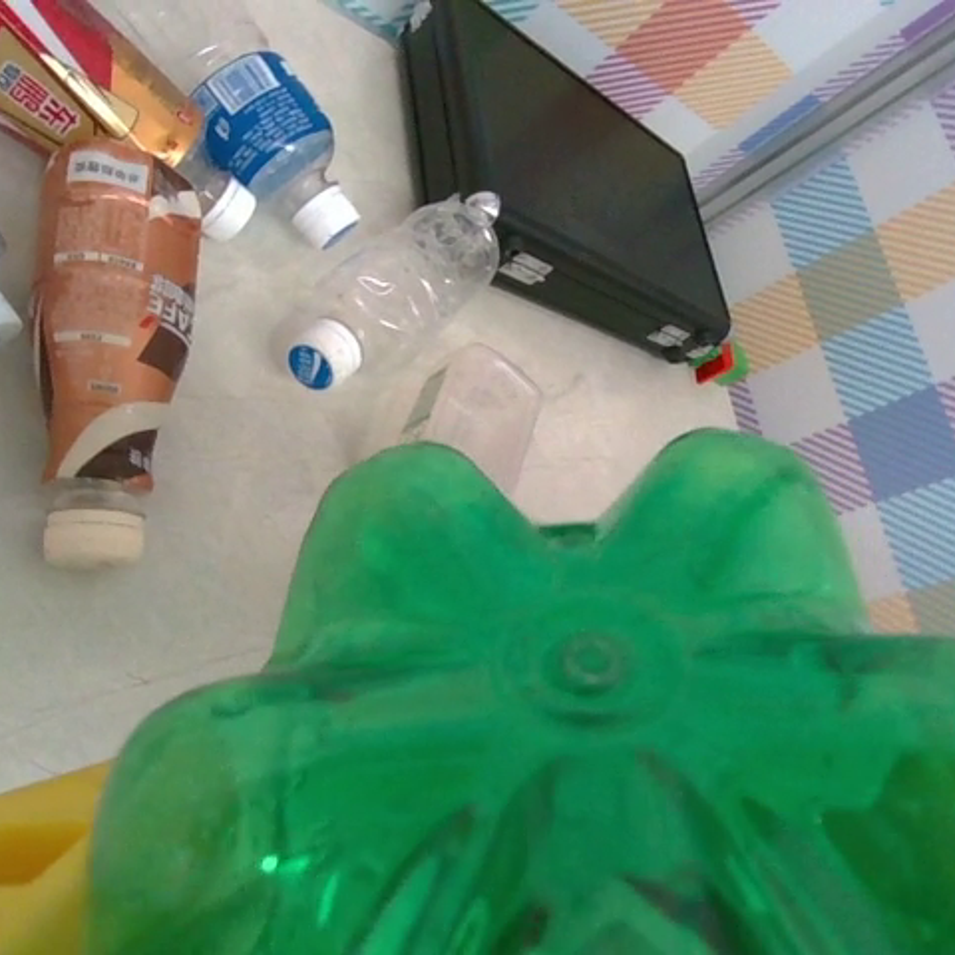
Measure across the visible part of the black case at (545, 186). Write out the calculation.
Physical size ≈ 31.7 cm
Edge pixels: (406, 80), (729, 326)
Size in the image = √((729 − 406)² + (326 − 80)²) = 406 px
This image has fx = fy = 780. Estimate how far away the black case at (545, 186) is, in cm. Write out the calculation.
Depth = focal length × physical size ÷ size in the image = 780 × 31.7 ÷ 406 = 60.9 cm
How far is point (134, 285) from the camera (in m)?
0.293
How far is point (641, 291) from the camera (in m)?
0.584
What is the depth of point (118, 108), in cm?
32.1
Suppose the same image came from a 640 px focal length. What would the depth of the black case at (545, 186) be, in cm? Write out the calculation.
Depth = focal length × physical size ÷ size in the image = 640 × 31.7 ÷ 406 = 50.0 cm
